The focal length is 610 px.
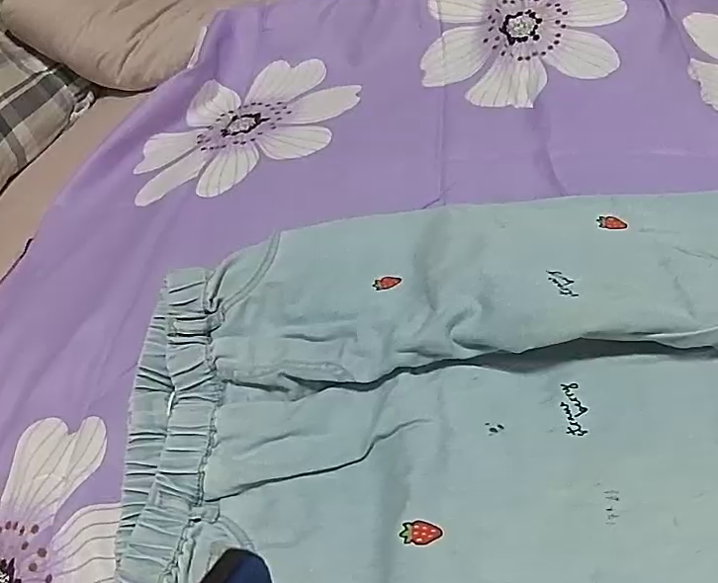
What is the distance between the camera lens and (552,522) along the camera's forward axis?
257mm

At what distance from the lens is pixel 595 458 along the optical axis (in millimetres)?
276

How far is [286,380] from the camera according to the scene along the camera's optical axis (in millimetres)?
355

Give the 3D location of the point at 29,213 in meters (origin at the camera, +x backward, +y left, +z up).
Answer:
(-0.628, 0.390, 0.101)

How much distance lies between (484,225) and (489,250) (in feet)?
0.117

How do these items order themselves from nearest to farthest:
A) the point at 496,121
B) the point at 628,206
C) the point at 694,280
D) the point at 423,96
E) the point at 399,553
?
1. the point at 399,553
2. the point at 694,280
3. the point at 628,206
4. the point at 496,121
5. the point at 423,96

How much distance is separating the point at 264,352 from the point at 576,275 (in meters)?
0.194

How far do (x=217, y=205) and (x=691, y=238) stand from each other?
1.295 feet

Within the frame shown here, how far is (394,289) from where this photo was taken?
0.386 meters

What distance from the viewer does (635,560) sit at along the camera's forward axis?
0.760 ft

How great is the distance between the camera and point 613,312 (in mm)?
314

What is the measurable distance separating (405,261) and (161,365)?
6.86 inches

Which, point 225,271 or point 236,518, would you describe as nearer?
point 236,518

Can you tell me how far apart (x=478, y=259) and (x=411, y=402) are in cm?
10.4

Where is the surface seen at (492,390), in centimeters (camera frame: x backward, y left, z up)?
(-32.0, -7.2, -5.4)

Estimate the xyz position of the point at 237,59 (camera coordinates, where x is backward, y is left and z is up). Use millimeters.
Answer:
(-715, 165, 288)

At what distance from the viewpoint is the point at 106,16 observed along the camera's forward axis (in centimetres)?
79.1

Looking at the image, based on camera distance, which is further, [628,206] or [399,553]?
[628,206]

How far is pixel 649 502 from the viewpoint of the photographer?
0.823 ft

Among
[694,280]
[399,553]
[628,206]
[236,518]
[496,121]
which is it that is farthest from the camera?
[496,121]

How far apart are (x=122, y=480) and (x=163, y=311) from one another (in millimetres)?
119

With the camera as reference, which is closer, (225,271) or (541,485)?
(541,485)

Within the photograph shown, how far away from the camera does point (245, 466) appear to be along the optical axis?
12.65 inches
